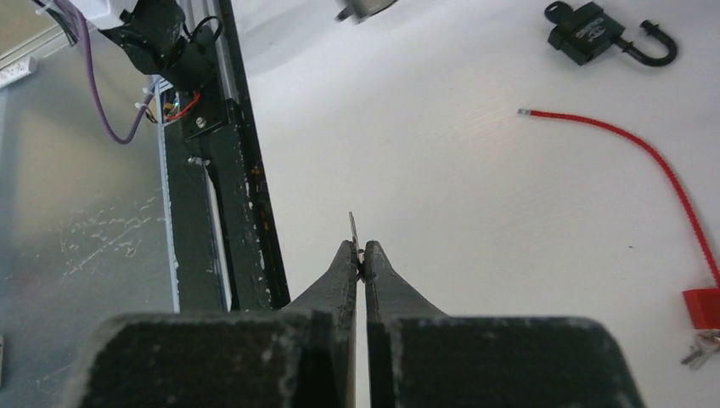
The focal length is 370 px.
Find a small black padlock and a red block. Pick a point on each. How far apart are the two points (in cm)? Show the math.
Small black padlock: pixel (586, 31), depth ≈ 37.5 cm
Red block: pixel (700, 297), depth ≈ 29.0 cm
Offset across the image ≈ 25.7 cm
Depth offset = 37.5 - 29.0 = 8.5 cm
Straight-line distance = √(offset across the image² + depth offset²) = √(25.7² + 8.5²) = 27.1 cm
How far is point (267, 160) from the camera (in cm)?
47.7
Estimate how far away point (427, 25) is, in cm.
46.7
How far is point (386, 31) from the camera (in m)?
0.484
